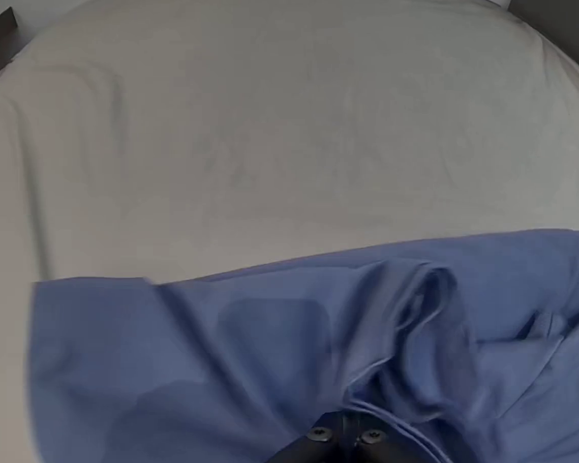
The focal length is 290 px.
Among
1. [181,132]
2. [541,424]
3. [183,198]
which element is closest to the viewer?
[541,424]

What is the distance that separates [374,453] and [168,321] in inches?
4.11

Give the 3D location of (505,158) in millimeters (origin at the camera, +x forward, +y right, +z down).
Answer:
(211, 190, -77)

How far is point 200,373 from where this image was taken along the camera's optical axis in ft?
0.38

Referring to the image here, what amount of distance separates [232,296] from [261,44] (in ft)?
1.01

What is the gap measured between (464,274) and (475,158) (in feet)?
0.46

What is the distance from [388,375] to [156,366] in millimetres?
105

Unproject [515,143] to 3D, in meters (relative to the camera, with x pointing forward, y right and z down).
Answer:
(0.227, 0.220, -0.104)

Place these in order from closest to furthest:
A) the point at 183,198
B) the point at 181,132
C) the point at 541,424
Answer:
1. the point at 541,424
2. the point at 183,198
3. the point at 181,132

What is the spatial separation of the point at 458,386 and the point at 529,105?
0.39 meters

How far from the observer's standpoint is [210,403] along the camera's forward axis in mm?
111

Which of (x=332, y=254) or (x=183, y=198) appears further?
(x=183, y=198)

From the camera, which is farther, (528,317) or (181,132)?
(181,132)

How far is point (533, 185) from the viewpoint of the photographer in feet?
0.65

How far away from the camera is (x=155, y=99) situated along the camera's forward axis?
0.816ft

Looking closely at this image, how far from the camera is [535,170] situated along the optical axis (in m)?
0.21

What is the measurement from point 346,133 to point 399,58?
181 millimetres

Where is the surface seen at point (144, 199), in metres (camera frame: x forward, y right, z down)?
(0.183, -0.098, -0.024)

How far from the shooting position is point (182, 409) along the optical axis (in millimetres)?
112

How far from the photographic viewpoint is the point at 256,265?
156 millimetres

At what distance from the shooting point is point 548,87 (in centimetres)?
33.9

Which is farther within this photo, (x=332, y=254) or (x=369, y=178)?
(x=369, y=178)

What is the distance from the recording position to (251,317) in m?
0.12
